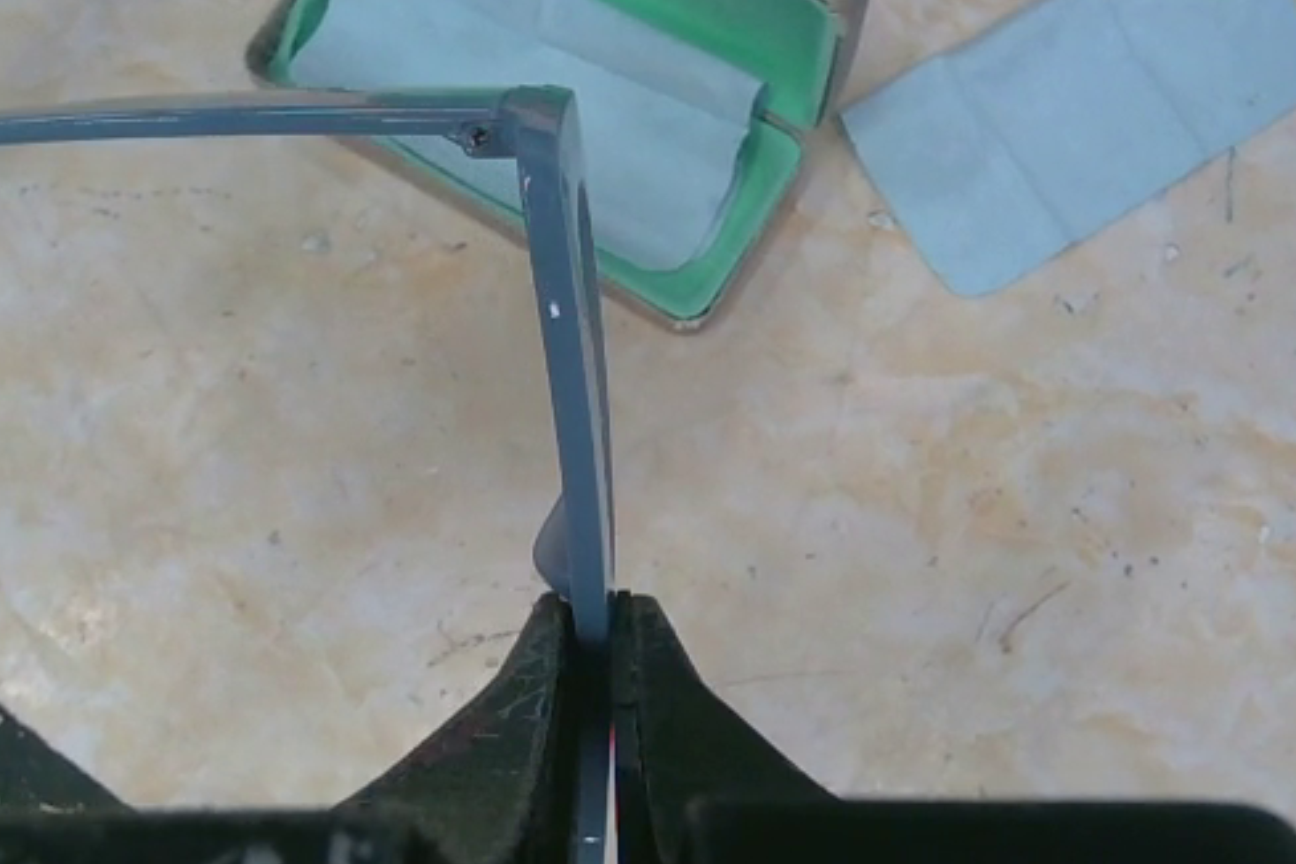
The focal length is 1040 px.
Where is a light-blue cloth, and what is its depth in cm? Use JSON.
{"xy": [1016, 144], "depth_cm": 30.6}
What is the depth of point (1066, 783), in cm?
28.1
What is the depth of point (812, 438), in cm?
29.9
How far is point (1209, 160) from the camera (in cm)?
30.4
